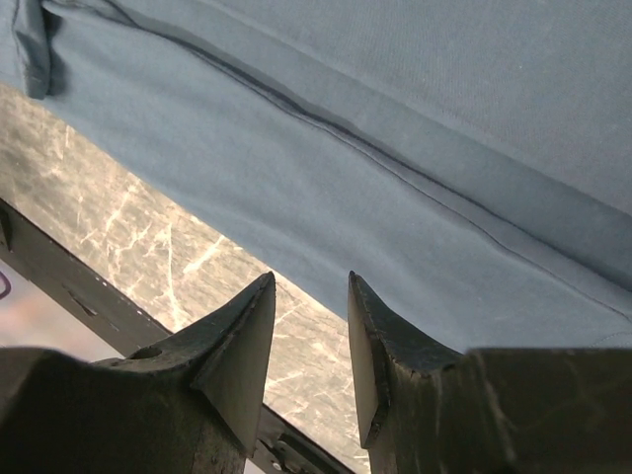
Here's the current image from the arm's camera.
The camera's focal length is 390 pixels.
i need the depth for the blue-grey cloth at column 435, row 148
approximately 18.3 cm

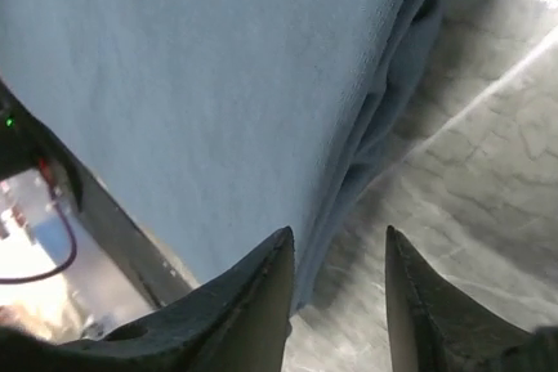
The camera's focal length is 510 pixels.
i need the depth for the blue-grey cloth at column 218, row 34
approximately 16.9 cm

